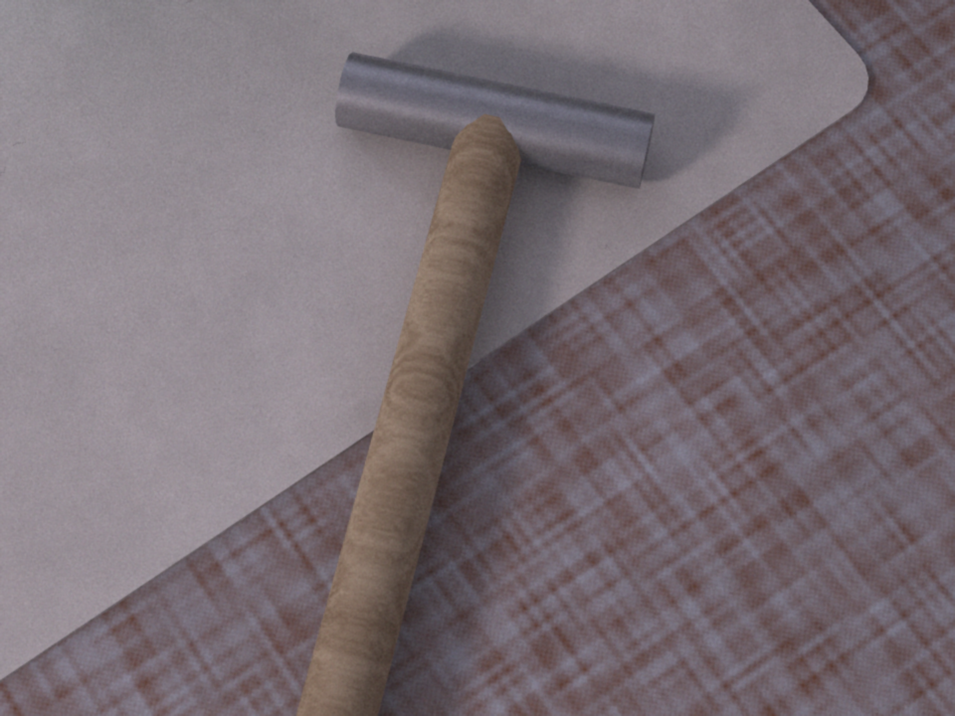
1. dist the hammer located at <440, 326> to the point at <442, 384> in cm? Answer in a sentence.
Measured point to point, the hammer located at <440, 326> and the point at <442, 384> are 2.0 cm apart.
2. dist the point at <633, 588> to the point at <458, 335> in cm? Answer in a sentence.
Measured point to point, the point at <633, 588> and the point at <458, 335> are 10.2 cm apart.
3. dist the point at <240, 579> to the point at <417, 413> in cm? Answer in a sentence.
Measured point to point, the point at <240, 579> and the point at <417, 413> are 8.1 cm apart.
